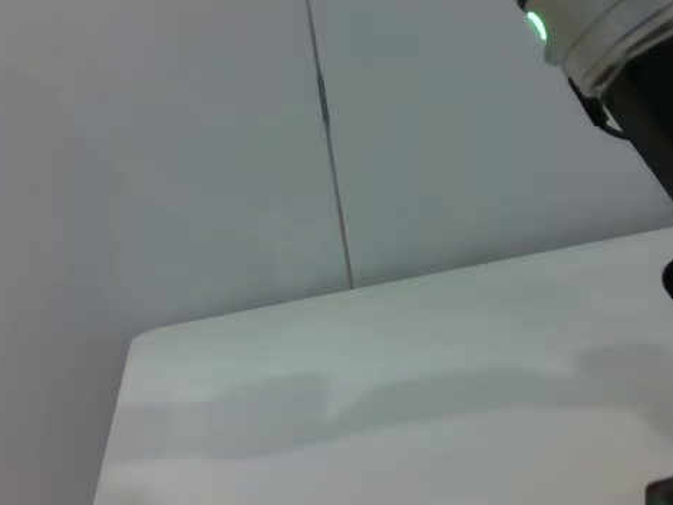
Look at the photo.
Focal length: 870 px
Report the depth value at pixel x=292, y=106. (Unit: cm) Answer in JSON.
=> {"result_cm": 74.8}
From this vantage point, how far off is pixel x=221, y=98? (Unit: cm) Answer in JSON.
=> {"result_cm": 73.5}
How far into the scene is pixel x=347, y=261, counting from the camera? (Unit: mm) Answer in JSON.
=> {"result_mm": 801}
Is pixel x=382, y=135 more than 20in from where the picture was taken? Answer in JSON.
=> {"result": true}
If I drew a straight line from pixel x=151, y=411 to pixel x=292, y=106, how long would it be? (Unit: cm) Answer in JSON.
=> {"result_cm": 29.3}
